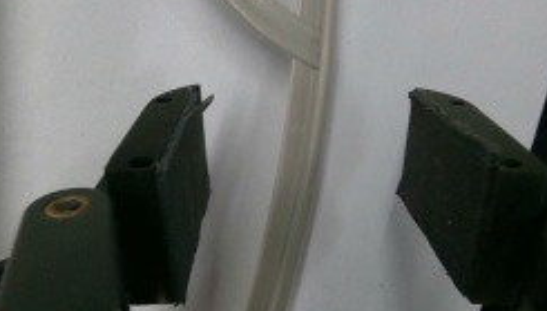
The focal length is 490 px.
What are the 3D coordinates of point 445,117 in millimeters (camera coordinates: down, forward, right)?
(-7, 94, 34)

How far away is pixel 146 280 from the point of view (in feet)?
0.267

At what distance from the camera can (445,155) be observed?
0.306 feet

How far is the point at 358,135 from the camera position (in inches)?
5.02

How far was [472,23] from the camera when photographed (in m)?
0.135

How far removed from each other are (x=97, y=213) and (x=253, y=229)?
0.053 meters

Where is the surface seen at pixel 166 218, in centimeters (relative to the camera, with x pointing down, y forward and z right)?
(1.0, 7.9, -1.7)

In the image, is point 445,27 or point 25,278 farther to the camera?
point 445,27

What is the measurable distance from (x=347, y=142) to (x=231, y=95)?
0.032m

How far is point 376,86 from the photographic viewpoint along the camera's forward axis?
13.0 cm

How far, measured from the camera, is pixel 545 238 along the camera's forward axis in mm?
75

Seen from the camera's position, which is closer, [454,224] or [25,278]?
[25,278]

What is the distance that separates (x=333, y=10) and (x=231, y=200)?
0.185 feet

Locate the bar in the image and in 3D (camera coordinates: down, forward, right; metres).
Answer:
(298, 229), at (0.018, 0.119, 0.006)

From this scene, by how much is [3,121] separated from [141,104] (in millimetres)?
34

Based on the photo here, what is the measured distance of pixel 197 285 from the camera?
0.389 ft

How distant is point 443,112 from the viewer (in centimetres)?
9.6

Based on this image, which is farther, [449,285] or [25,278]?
[449,285]
